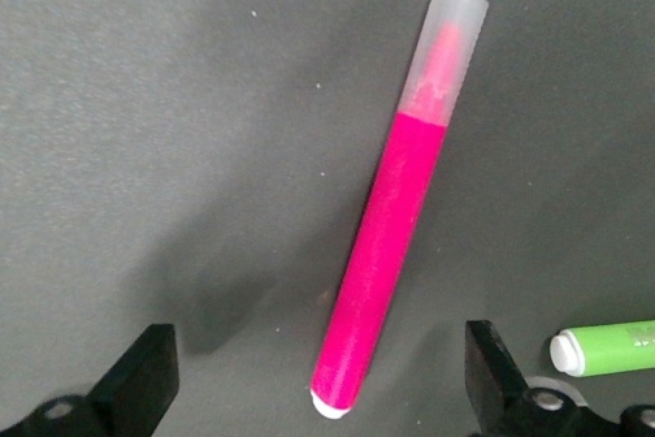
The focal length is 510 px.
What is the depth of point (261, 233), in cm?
15.6
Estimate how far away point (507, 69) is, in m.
0.154
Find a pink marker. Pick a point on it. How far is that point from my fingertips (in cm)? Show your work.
Where the fingertips would meet: at (323, 356), depth ~ 16.4 cm
Pink marker: at (456, 13), depth ~ 14.4 cm
Forward = object depth - fingertip depth = 14.4 - 16.4 = -2.0 cm
Right of the fingertips ~ 3.9 cm
Down from the fingertips ~ -10.6 cm
Straight-line distance = sqrt(forward**2 + right**2 + down**2) = sqrt((-2.0)**2 + 3.9**2 + (-10.6)**2) = 11.5 cm
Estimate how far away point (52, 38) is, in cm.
13.5
